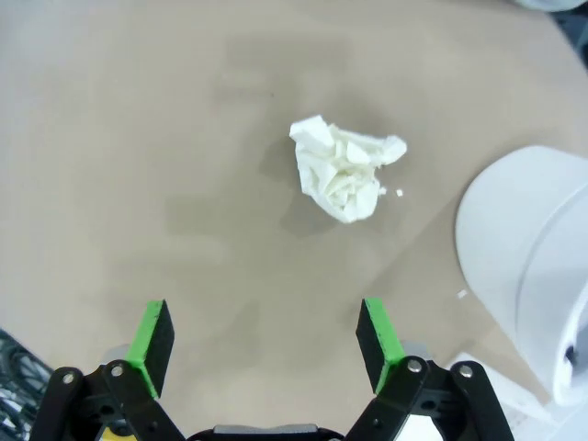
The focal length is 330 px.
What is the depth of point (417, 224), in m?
0.240
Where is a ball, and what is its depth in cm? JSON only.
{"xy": [344, 175], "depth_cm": 19.6}
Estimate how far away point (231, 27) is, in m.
0.187
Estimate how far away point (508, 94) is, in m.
0.203
